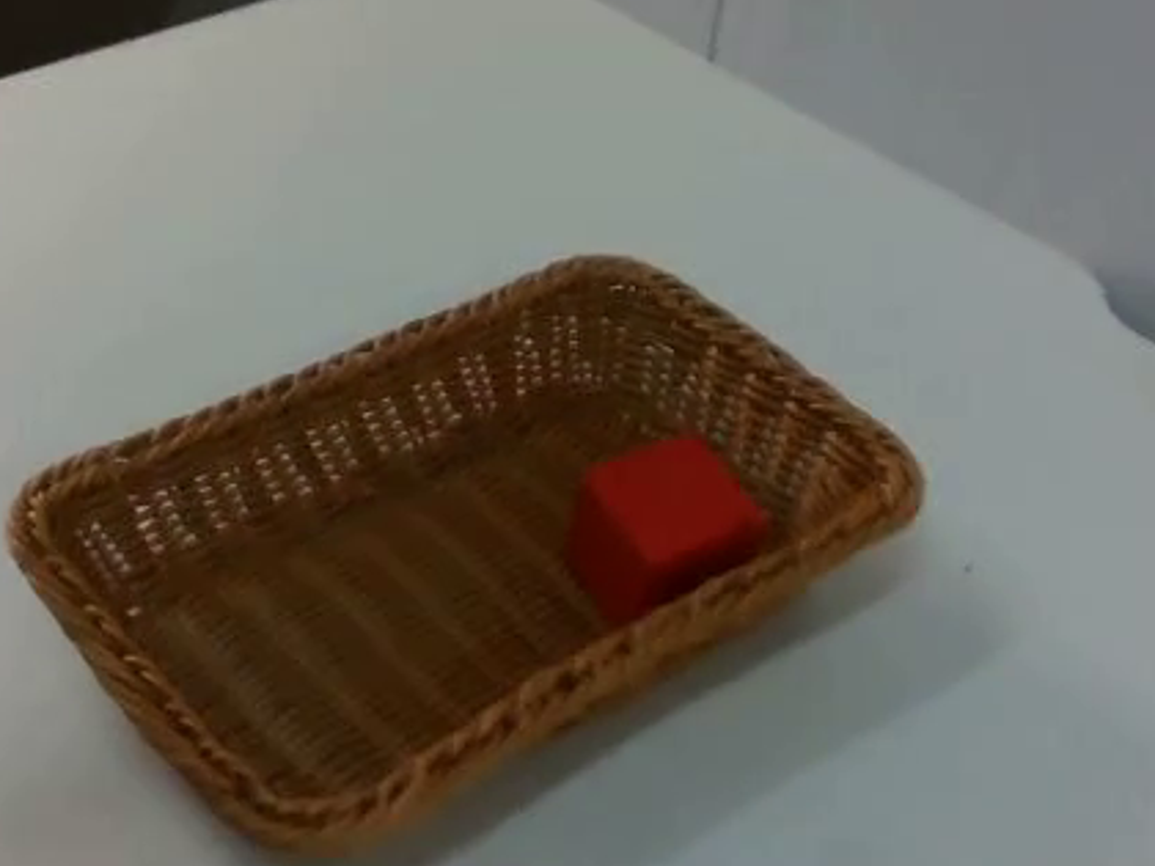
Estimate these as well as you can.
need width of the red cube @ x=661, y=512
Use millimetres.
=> 69 mm
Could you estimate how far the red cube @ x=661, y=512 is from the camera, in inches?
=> 22.9 in
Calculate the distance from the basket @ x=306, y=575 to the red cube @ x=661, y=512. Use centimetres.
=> 13.7 cm
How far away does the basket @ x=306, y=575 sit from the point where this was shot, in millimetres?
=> 626 mm
